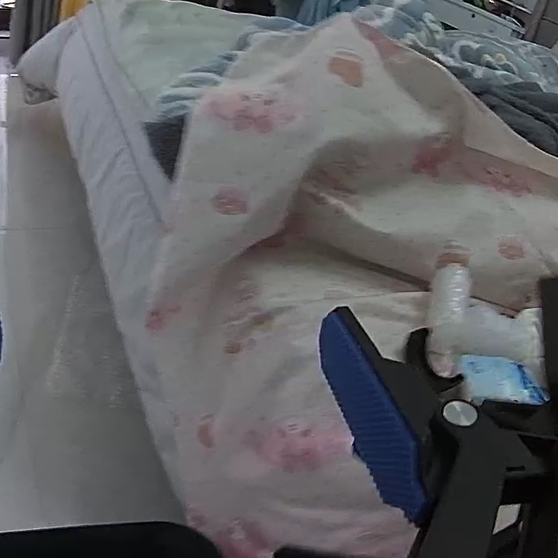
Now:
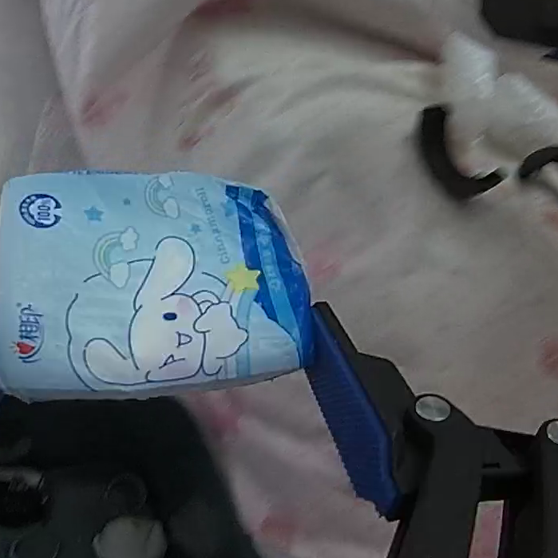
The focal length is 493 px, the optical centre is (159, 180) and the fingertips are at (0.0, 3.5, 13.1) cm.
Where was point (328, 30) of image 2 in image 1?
[341, 263]
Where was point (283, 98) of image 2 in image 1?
[309, 323]
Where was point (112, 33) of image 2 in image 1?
[181, 261]
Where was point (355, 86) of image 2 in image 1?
[363, 313]
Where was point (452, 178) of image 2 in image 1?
[430, 377]
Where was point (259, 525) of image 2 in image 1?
out of view
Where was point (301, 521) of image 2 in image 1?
out of view
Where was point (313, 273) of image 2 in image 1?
[323, 448]
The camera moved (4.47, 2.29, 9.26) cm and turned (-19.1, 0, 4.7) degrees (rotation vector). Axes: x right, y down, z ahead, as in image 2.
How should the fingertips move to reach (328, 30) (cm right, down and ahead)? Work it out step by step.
Same point in image 1: (341, 263)
Lens distortion: too large to triangulate
Depth ≈ 28.5 cm
Right of the camera ≈ 10.6 cm
Down from the camera ≈ -9.4 cm
From the fingertips = (right, down, depth) - fingertips = (10.6, -9.4, 28.5) - (0.0, 3.5, 13.1) = (10.6, -12.9, 15.4) cm
Between the fingers? no
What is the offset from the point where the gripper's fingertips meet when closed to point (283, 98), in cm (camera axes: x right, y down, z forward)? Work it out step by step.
Same point in image 1: (309, 323)
Lens distortion: too large to triangulate
Depth ≈ 24.8 cm
Right of the camera ≈ 6.5 cm
Down from the camera ≈ -4.3 cm
From the fingertips = (right, down, depth) - fingertips = (6.5, -4.3, 24.8) - (0.0, 3.5, 13.1) = (6.5, -7.8, 11.7) cm
Between the fingers? no
